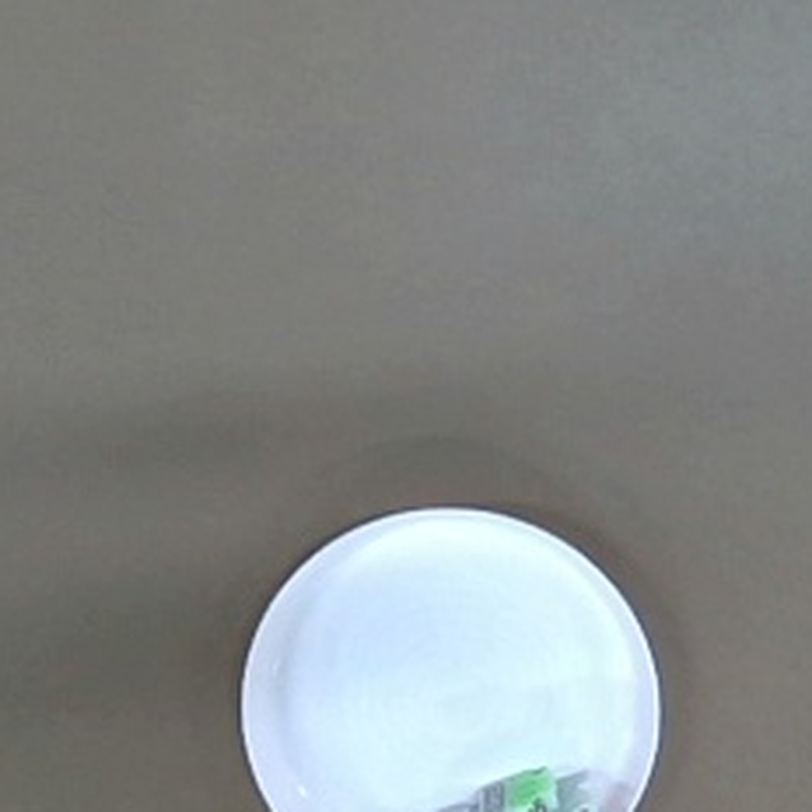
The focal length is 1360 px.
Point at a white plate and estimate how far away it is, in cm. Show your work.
Pixel: (449, 649)
Opposite edges: (243, 708), (656, 708)
Size in the image = 656 - 243 = 413 px
Actual size ≈ 18.1 cm
Depth = focal length * actual size / size in the image = 1360 * 18.1 / 413 = 59.6 cm
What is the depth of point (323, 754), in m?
0.61
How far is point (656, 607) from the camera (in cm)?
60.2
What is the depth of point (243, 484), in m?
0.60
